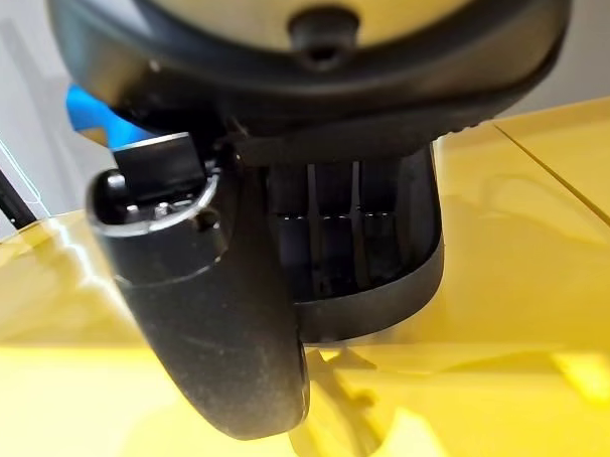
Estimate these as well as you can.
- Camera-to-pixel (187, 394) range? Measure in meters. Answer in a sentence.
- By my estimate, pixel (187, 394) is 0.068 meters from the camera.
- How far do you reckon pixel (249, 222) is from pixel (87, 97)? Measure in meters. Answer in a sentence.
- The actual distance between pixel (249, 222) and pixel (87, 97) is close to 0.042 meters.
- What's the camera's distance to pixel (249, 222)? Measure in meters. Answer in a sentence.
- The camera depth at pixel (249, 222) is 0.061 meters.
